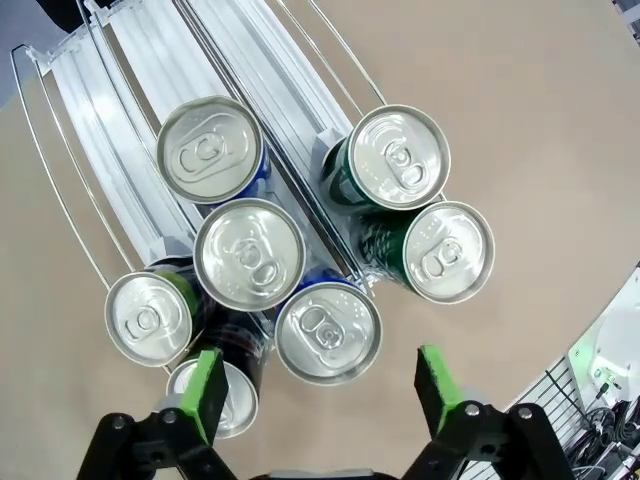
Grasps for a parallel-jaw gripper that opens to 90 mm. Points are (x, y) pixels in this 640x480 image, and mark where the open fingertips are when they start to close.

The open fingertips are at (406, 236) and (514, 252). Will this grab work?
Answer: No

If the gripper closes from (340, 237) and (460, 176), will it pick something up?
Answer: Yes

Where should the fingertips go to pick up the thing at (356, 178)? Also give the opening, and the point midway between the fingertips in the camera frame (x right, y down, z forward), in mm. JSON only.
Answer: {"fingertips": [[357, 236], [450, 182]], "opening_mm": 64, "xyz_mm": [47, -19, 197]}

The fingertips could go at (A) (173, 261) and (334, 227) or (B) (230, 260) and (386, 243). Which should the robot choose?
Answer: A

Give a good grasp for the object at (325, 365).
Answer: [[196, 286], [311, 212]]

